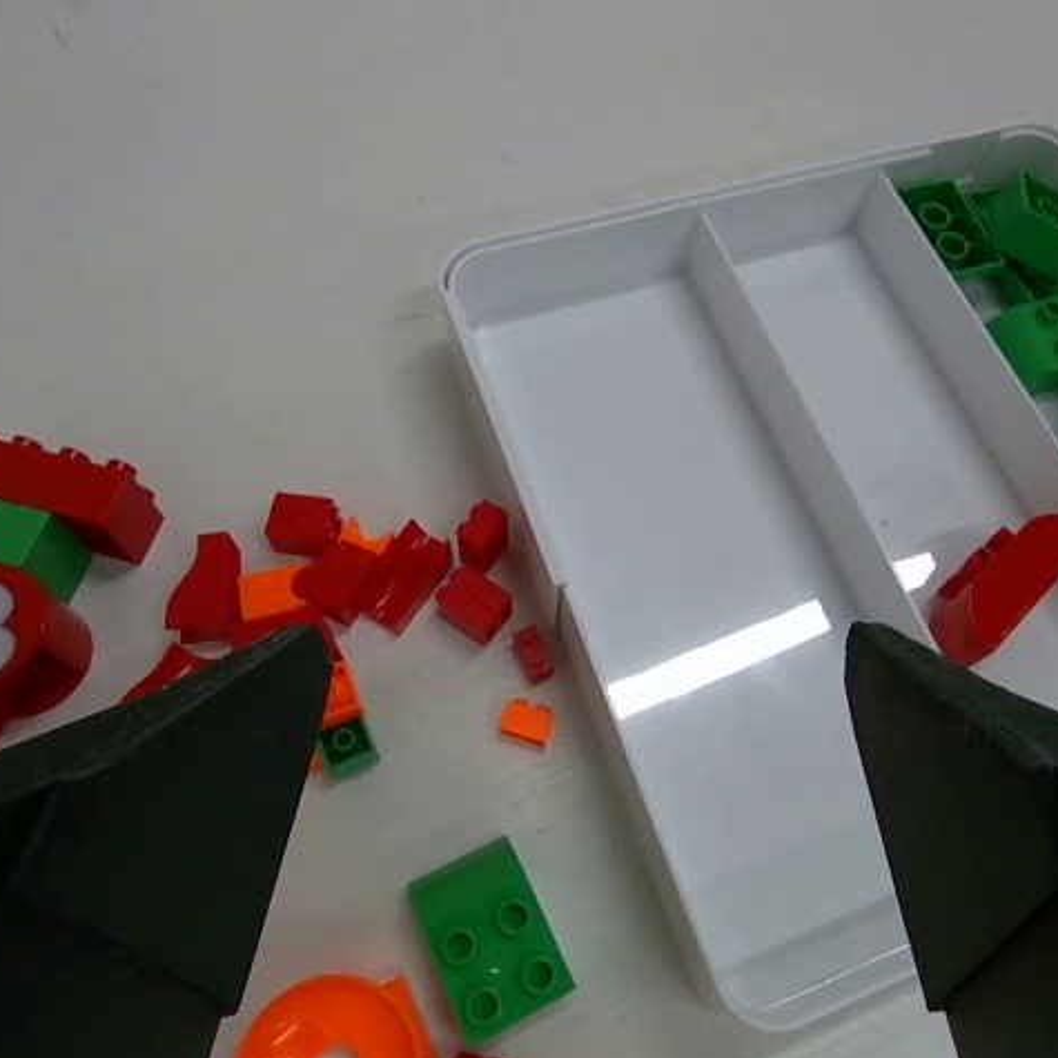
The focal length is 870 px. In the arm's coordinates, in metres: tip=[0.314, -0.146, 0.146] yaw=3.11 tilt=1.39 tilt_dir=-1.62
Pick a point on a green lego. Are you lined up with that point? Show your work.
Green lego: pixel (502, 967)
Going straight down, the gripper lands at: (557, 809)
Offset right in the picture ≈ -0.015 m
Offset up in the picture ≈ -0.044 m
Picture right, in the arm's axes = (cos(yaw), sin(yaw)) = (cos(3.11), sin(3.11)) = (-1.000, 0.032)
Picture up, in the arm's axes = (-sin(yaw), cos(yaw)) = (-0.032, -1.000)
Move = offset right * picture right + offset up * picture up = -0.015 * (-1.000, 0.032) + (-0.044) * (-0.032, -1.000) = (0.016, 0.044) m
Goal = tip + move = (0.314, -0.146) + (0.016, 0.044) = (0.330, -0.102) m
Length of the move = sqrt(0.016^2 + 0.044^2) = 0.047 m
Lined up (within 0.02 m)? 0.047 >= 0.02, so no
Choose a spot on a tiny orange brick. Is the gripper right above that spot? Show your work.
Tiny orange brick: pixel (526, 722)
Going straight down, the gripper lands at: (557, 809)
Offset right in the picture ≈ -0.011 m
Offset up in the picture ≈ 0.026 m
Picture right, in the arm's axes = (cos(yaw), sin(yaw)) = (cos(3.11), sin(3.11)) = (-1.000, 0.032)
Picture up, in the arm's axes = (-sin(yaw), cos(yaw)) = (-0.032, -1.000)
Move = offset right * picture right + offset up * picture up = -0.011 * (-1.000, 0.032) + 0.026 * (-0.032, -1.000) = (0.010, -0.026) m
Goal = tip + move = (0.314, -0.146) + (0.010, -0.026) = (0.324, -0.172) m
Length of the move = sqrt(0.010^2 + (-0.026)^2) = 0.028 m
Lined up (within 0.02 m)? 0.028 >= 0.02, so no
